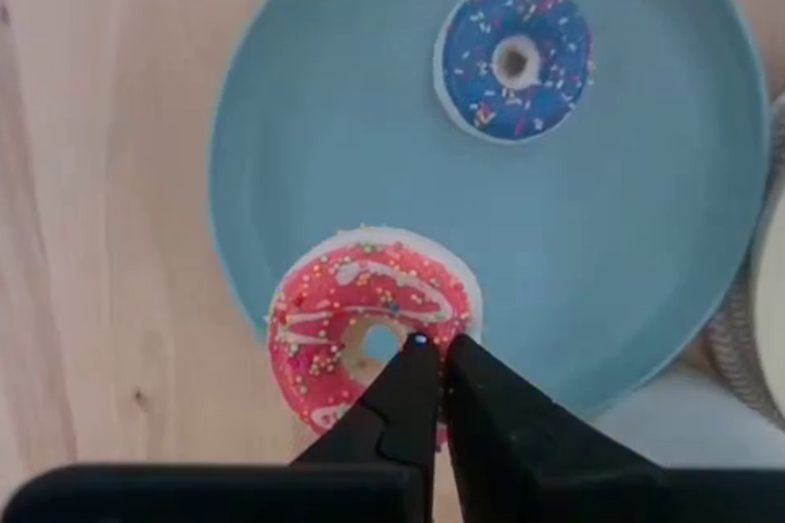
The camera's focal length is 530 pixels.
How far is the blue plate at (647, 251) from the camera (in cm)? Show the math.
Physical size ≈ 18.1 cm
Opposite edges: (212, 203), (761, 203)
Apparent size = 761 − 212 = 549 px
Distance = focal length × physical size ÷ apparent size = 530 × 18.1 ÷ 549 = 17.5 cm
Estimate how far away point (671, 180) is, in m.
0.183
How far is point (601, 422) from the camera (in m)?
0.201
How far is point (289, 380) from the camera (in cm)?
10.4
